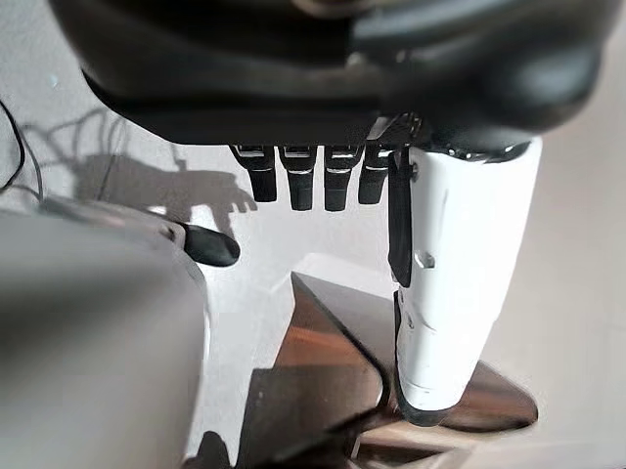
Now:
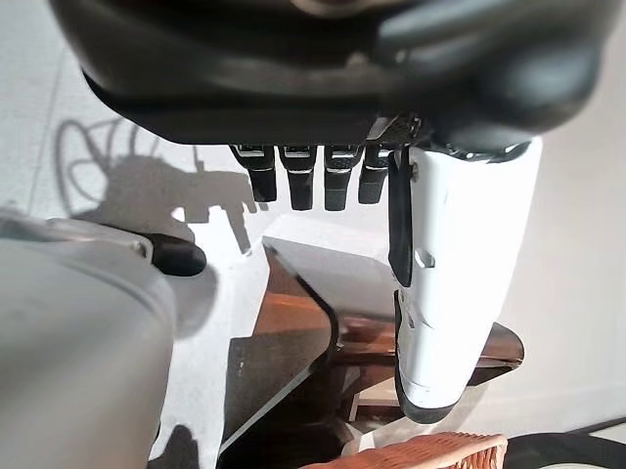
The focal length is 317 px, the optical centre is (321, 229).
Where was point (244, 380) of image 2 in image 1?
[262, 411]
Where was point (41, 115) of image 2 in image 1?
[109, 144]
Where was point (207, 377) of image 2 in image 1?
[226, 407]
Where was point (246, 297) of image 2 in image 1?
[272, 329]
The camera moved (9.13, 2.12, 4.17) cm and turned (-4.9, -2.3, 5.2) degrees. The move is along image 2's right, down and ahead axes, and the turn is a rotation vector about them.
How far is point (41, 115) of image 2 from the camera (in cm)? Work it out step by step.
Same point in image 1: (109, 144)
Lens distortion: small
Without the rotation = (109, 144) rotated by (4.9, 2.3, -5.2) degrees = (114, 136)
Shift in x = 114 - 41 = 73 px
Pixels from centre = 114 - 321 = -207 px
Depth = (focal length * move right - pixels from centre * move ahead) / shift = (317 * 9.13 - (-207) * 4.17) / 73 = (2894.21 - (-863.19)) / 73 = 3757.4 / 73 = 51.5 cm
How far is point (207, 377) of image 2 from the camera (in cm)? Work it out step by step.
Same point in image 1: (226, 407)
Lens distortion: small
Without the rotation = (226, 407) rotated by (4.9, 2.3, -5.2) degrees = (258, 378)
Shift in x = 258 - 207 = 51 px
Pixels from centre = 258 - 321 = -63 px
Depth = (focal length * move right - pixels from centre * move ahead) / shift = (317 * 9.13 - (-63) * 4.17) / 51 = (2894.21 - (-262.71)) / 51 = 3156.92 / 51 = 61.9 cm
